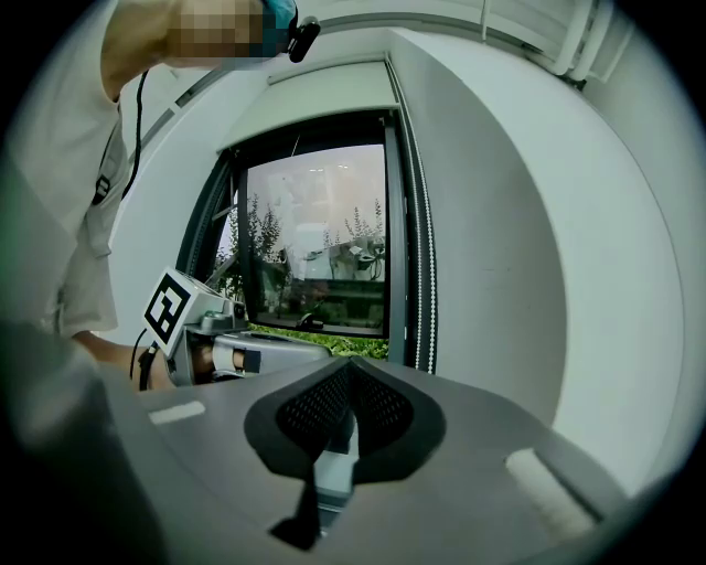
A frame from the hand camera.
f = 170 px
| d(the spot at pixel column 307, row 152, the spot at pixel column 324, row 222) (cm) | 29 |
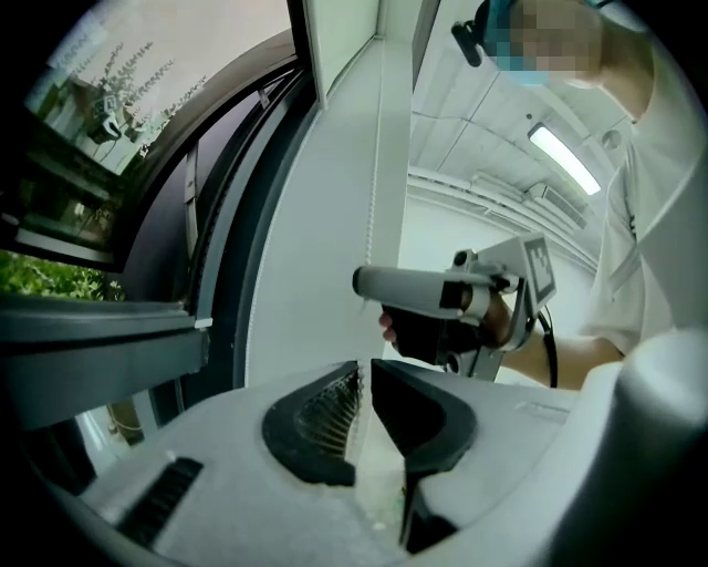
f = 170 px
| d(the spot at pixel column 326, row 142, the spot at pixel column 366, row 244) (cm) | 25 |
